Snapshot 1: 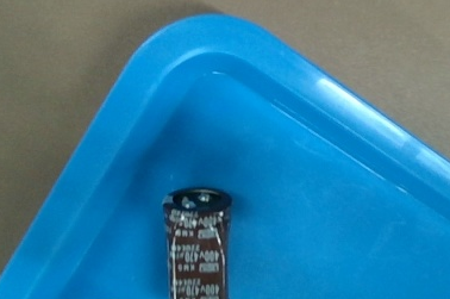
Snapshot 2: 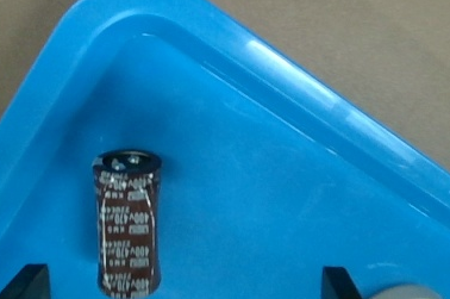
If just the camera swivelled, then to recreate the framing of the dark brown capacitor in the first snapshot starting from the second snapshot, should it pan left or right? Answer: left
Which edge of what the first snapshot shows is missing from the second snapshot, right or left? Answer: left
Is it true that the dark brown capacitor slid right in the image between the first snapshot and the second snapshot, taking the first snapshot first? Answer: no
